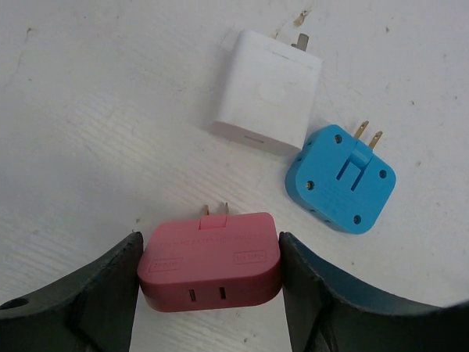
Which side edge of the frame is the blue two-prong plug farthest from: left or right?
left

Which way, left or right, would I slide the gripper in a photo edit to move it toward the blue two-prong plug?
right

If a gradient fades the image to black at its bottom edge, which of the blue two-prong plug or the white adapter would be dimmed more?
the blue two-prong plug

